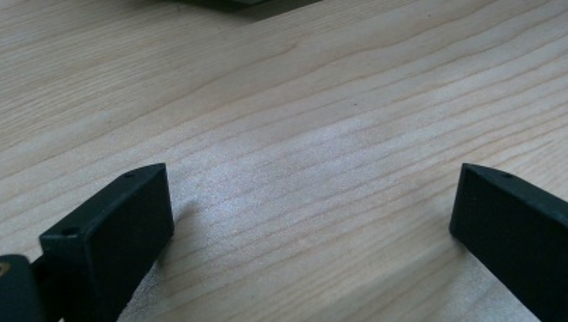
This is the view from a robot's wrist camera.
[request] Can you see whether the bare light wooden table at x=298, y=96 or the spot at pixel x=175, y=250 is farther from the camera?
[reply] The bare light wooden table at x=298, y=96.
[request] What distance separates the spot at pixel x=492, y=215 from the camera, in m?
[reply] 0.07 meters.
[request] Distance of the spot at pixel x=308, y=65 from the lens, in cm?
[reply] 12 centimeters.
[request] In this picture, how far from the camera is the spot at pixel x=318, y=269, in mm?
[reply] 86 millimeters.
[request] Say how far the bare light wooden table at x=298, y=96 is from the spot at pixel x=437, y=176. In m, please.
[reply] 0.06 meters.
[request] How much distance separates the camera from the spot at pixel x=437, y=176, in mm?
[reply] 100 millimeters.
